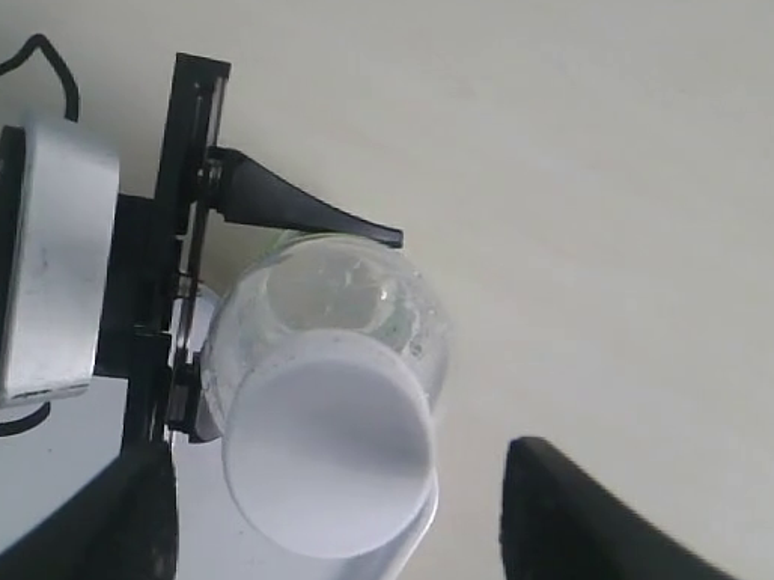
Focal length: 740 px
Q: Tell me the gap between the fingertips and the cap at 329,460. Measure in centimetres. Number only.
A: 1.3
